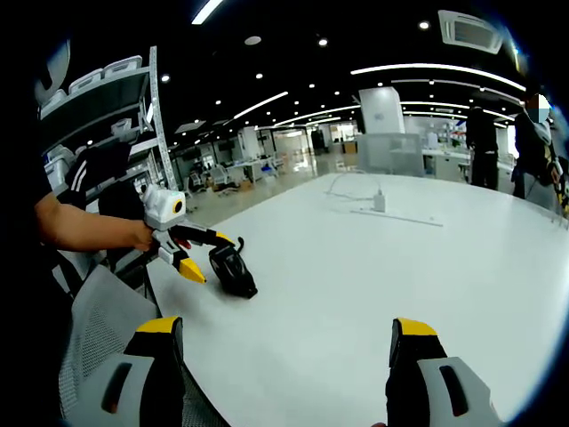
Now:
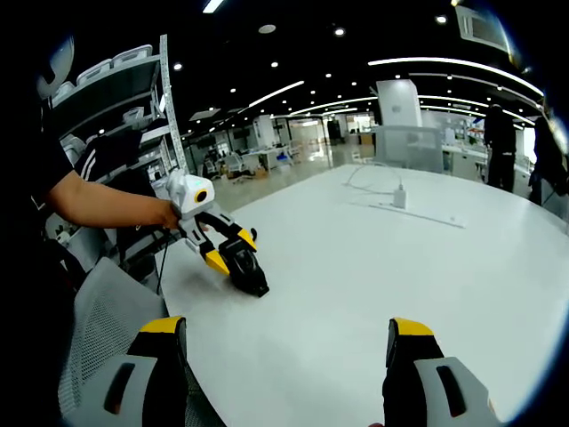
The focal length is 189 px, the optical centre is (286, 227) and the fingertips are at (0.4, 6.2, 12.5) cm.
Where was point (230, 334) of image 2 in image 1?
[223, 336]
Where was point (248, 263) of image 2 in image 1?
[237, 267]
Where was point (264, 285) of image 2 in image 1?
[253, 287]
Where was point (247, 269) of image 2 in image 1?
[237, 272]
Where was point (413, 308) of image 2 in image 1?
[405, 308]
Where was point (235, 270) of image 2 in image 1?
[225, 275]
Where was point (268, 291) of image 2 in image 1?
[257, 293]
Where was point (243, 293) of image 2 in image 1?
[233, 296]
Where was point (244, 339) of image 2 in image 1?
[236, 340]
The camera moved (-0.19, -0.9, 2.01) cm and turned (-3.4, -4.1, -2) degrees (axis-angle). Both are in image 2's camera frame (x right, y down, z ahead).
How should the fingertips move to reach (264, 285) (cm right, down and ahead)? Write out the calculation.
In image 1: (253, 287)
Lens distortion: too large to triangulate
Depth ~ 30.1 cm
Right of the camera ~ -3.7 cm
Down from the camera ~ 9.6 cm
Offset = (right, down, depth) - fingertips = (-3.7, 9.6, 30.1) - (0.4, 6.2, 12.5) = (-4.1, 3.4, 17.6) cm
If I closed now, would that point be between the fingertips? no
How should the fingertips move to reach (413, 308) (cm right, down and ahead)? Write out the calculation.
In image 1: (405, 308)
Lens distortion: too large to triangulate
Depth ~ 20.5 cm
Right of the camera ~ 18.0 cm
Down from the camera ~ 11.5 cm
Offset = (right, down, depth) - fingertips = (18.0, 11.5, 20.5) - (0.4, 6.2, 12.5) = (17.6, 5.3, 8.0) cm
If I closed now, would that point be between the fingertips? no
